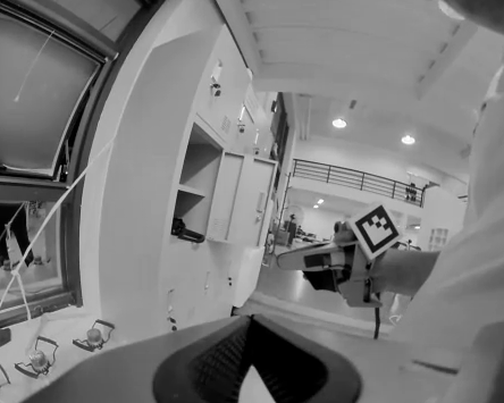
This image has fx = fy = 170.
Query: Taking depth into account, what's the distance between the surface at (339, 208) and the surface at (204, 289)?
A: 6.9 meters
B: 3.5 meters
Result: A
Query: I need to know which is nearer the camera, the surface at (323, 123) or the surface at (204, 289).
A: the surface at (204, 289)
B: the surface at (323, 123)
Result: A
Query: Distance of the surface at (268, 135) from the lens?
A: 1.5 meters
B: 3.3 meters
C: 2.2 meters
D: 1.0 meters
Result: A
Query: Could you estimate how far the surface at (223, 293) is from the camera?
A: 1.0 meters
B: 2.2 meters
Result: A
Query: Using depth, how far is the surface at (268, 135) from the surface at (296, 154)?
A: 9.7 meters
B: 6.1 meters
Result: B
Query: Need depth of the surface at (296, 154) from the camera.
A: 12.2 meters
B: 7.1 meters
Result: B
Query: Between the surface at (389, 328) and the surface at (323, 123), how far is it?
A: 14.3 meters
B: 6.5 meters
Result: B
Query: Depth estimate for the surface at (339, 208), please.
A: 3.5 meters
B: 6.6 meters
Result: B
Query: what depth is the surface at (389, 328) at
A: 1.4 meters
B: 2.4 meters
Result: A
